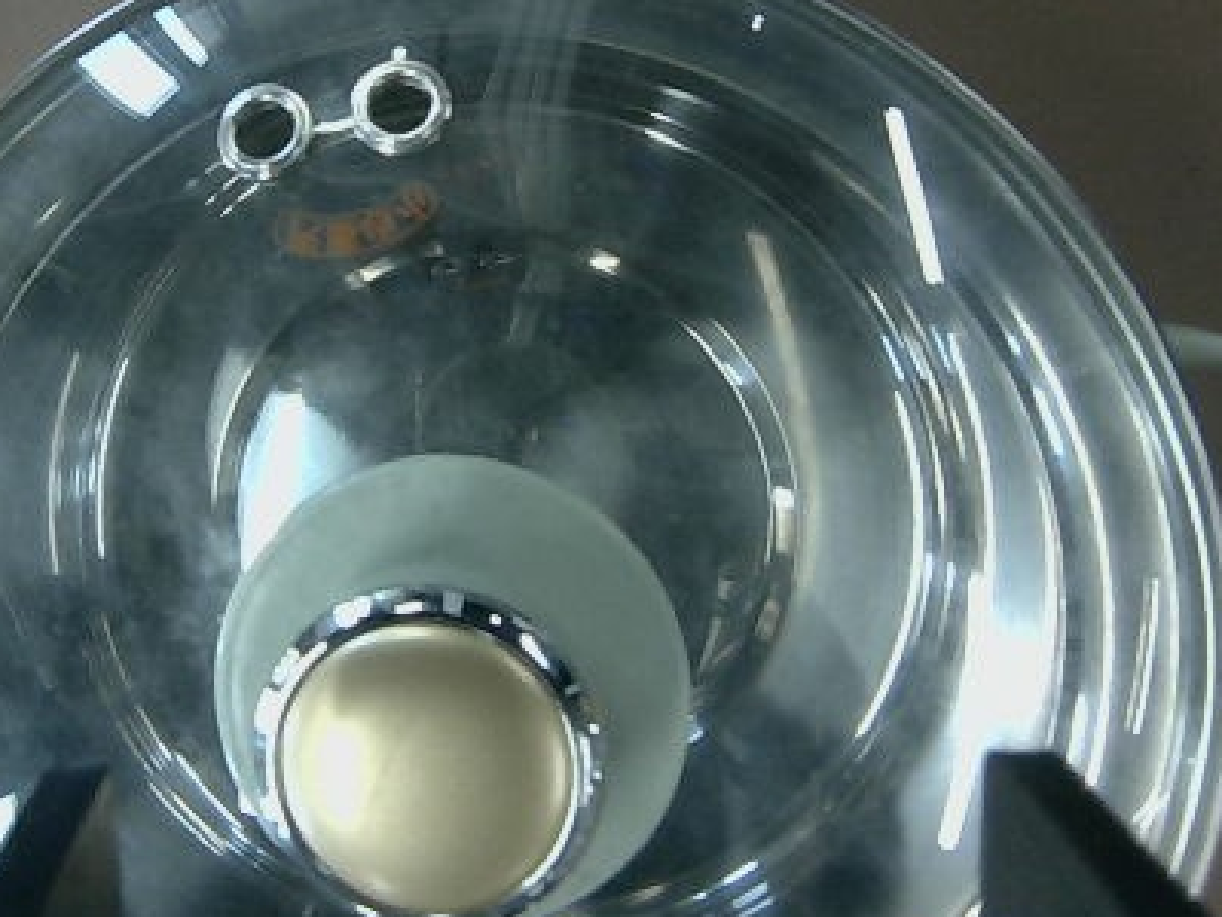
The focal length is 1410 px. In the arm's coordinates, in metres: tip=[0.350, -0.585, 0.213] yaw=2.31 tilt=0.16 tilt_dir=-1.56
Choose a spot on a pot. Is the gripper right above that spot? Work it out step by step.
Pot: pixel (585, 603)
Where the gripper would land: (542, 759)
Gap right in the image ≈ 0.005 m
Gap up in the image ≈ 0.014 m
Image right, in the arm's axes = (cos(yaw), sin(yaw)) = (cos(2.31), sin(2.31)) = (-0.674, 0.739)
Image up, in the arm's axes = (-sin(yaw), cos(yaw)) = (-0.739, -0.674)
Move = gap right * image right + gap up * image up = 0.005 * (-0.674, 0.739) + 0.014 * (-0.739, -0.674) = (-0.014, -0.006) m
New position = tip + move = (0.350, -0.585) + (-0.014, -0.006) = (0.336, -0.591) m
Distance to move = sqrt((-0.014)^2 + (-0.006)^2) = 0.015 m
Lined up (within 0.02 m)? 0.015 < 0.02, so yes
